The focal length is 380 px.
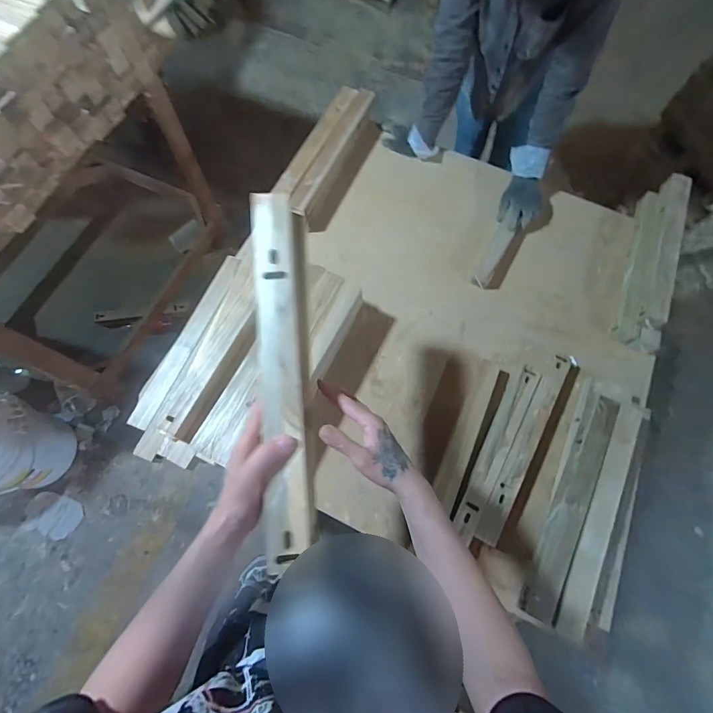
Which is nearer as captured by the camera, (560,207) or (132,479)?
(560,207)

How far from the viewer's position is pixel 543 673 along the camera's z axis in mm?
1319

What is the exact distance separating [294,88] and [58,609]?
2.713 m

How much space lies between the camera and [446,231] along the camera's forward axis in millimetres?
1070

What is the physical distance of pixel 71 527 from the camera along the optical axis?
4.617ft

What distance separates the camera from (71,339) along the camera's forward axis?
5.501 feet

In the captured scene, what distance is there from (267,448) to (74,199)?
1.858 m

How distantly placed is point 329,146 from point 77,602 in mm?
1731

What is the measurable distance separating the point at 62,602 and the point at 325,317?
4.700ft

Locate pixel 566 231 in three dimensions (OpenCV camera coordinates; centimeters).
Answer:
(59.0, -35.2, 108.4)

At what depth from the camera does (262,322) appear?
18.29 inches

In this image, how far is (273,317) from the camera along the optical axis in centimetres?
46.6

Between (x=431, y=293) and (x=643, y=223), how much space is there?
0.635 meters

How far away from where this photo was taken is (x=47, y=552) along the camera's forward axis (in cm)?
138.0

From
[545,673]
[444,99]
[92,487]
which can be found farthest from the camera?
[92,487]

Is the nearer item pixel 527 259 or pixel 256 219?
pixel 256 219

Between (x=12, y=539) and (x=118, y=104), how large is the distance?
153.5 cm

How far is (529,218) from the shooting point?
1029mm

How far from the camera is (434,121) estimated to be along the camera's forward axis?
105.9 centimetres

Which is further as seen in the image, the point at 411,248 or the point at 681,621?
the point at 681,621

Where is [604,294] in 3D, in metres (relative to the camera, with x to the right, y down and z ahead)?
(0.634, -0.159, 0.988)

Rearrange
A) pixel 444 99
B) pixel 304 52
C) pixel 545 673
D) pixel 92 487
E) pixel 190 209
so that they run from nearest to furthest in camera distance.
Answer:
pixel 444 99, pixel 545 673, pixel 92 487, pixel 190 209, pixel 304 52

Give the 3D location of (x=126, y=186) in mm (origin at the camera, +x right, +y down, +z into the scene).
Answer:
(-1021, -756, 1706)
